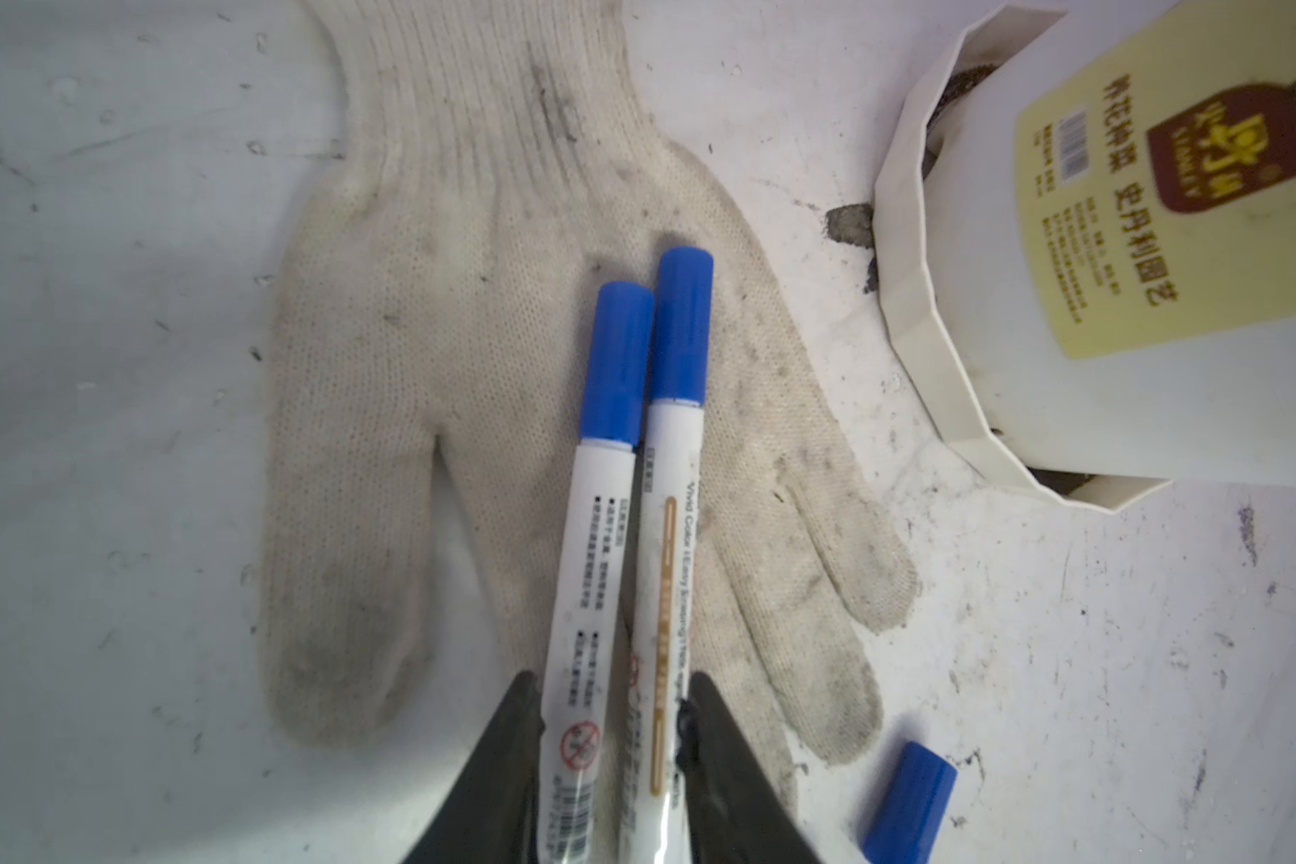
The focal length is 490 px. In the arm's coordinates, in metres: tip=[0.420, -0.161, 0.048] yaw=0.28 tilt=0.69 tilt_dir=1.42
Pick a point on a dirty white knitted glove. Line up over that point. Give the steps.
Dirty white knitted glove: pixel (426, 337)
Where the gripper would land: (600, 691)
Error right in the image ≈ -0.038 m
Error up in the image ≈ 0.070 m
Image right, in the arm's axes = (cos(yaw), sin(yaw)) = (cos(0.28), sin(0.28)) = (0.961, 0.276)
Image up, in the arm's axes = (-sin(yaw), cos(yaw)) = (-0.276, 0.961)
Move = error right × image right + error up × image up = -0.038 × (0.961, 0.276) + 0.070 × (-0.276, 0.961) = (-0.056, 0.057) m
Target = tip + move = (0.420, -0.161) + (-0.056, 0.057) = (0.364, -0.104) m
Length of the move = √((-0.056)² + 0.057²) = 0.080 m
Lined up already (within 0.02 m)? 0.080 ≥ 0.02, so no
